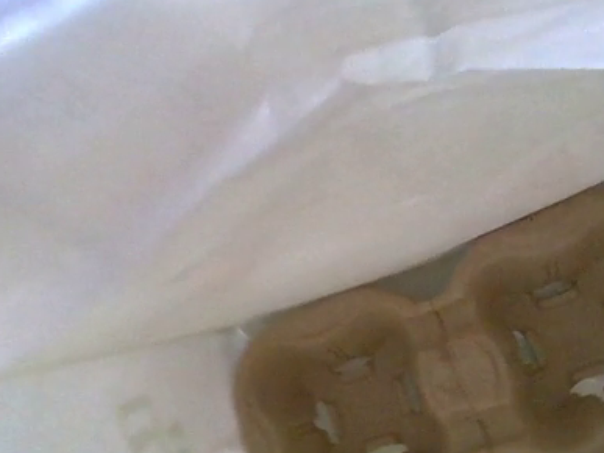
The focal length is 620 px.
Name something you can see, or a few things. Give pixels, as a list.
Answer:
- brown two-cup carrier (490,361)

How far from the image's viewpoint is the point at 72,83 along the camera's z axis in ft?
0.28

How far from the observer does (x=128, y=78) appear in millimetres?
85

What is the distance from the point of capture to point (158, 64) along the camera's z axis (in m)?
0.08

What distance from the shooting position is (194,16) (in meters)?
0.08

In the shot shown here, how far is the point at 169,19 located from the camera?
0.259 feet
